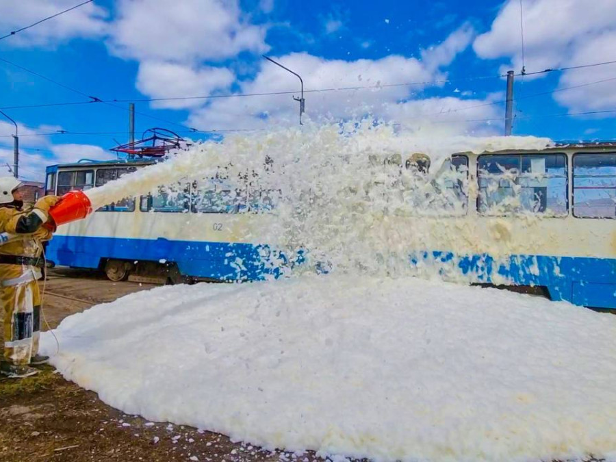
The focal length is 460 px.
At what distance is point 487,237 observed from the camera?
24.9ft

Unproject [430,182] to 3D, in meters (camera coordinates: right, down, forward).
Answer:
(1.99, -0.80, 7.67)

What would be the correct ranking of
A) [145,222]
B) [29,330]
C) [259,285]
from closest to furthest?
[29,330], [259,285], [145,222]

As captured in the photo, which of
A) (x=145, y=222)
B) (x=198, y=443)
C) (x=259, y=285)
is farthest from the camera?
(x=145, y=222)

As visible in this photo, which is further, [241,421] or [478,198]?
[478,198]

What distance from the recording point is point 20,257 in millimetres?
4350

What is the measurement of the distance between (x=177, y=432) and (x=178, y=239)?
271 inches

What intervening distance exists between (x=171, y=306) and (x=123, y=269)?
527 centimetres

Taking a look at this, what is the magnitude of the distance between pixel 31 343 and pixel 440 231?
5902 mm

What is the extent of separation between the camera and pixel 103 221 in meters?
10.7

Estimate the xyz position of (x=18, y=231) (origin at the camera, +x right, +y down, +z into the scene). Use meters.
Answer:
(-2.69, 0.00, 4.13)

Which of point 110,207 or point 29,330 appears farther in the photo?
point 110,207

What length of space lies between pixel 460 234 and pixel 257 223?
3.67 metres

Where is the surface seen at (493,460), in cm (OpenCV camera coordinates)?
(118, 147, 303)

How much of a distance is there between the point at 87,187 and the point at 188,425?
9108 mm

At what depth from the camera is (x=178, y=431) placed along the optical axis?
3347 mm

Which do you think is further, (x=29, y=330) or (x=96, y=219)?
(x=96, y=219)

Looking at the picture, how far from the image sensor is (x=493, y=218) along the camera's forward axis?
25.0 ft

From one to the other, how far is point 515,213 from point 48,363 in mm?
6884

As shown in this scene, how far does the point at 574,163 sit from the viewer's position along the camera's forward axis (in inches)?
301

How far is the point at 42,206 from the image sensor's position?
4367 mm

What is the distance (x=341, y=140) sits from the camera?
7.25m

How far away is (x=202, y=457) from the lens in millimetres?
3057
